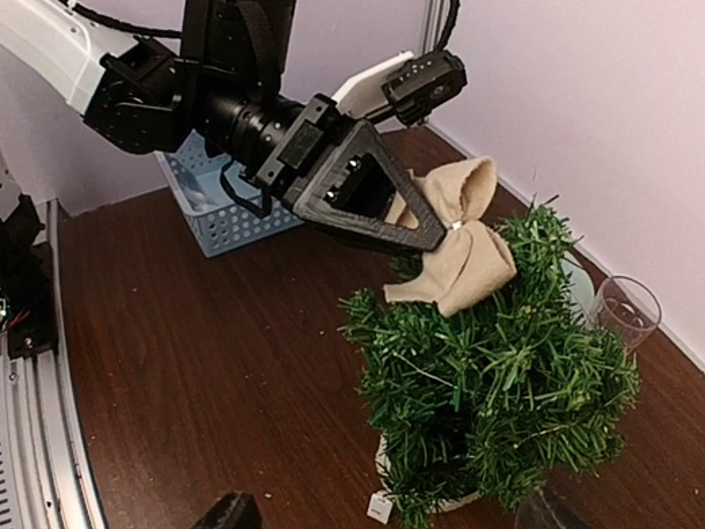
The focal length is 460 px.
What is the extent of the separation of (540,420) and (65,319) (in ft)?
1.754

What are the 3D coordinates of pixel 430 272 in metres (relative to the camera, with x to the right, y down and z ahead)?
(0.042, 0.004, 0.244)

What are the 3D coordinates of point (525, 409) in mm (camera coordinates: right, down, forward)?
(78, 66, 191)

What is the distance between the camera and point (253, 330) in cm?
50.7

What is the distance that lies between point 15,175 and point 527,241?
0.751 m

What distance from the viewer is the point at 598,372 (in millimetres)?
176

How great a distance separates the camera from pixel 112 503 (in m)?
0.349

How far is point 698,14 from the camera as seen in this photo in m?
0.384

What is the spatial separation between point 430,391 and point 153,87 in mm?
263

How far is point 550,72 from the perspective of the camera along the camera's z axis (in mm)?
623

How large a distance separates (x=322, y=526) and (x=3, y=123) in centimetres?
69.6

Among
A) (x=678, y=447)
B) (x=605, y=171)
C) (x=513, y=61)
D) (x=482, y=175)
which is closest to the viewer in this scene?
(x=482, y=175)

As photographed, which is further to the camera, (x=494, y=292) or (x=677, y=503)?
(x=677, y=503)

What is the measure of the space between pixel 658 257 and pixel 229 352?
58.0cm

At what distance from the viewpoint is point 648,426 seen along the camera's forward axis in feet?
1.418

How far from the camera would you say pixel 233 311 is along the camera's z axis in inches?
20.66

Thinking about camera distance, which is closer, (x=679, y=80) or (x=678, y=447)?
(x=678, y=447)

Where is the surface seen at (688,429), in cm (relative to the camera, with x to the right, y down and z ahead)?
(40.4, 20.0, 42.5)

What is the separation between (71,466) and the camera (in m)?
0.365

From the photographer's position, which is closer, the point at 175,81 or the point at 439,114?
the point at 175,81

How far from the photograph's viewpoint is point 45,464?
360 mm

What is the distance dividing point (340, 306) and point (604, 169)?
429mm

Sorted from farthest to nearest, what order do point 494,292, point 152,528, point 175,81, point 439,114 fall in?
1. point 439,114
2. point 152,528
3. point 175,81
4. point 494,292
